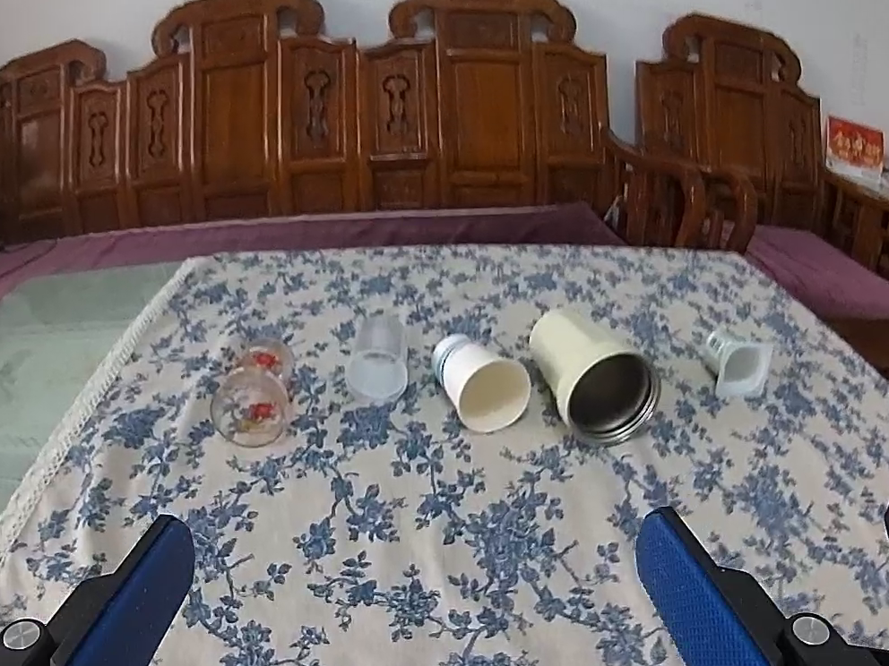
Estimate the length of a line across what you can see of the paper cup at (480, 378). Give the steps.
True span ≈ 6.4 cm
Endpoints: (460, 419), (494, 351)
Apparent span = √((494 - 460)² + (419 - 351)²) = 76 px
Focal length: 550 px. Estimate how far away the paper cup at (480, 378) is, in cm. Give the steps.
Depth = focal length × true span / apparent span = 550 × 6.4 / 76 = 46.3 cm
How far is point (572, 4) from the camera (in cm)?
130.6
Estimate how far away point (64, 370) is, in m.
0.58
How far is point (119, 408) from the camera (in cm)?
51.5
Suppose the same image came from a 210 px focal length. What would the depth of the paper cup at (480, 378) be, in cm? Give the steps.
Depth = focal length × true span / apparent span = 210 × 6.4 / 76 = 17.7 cm
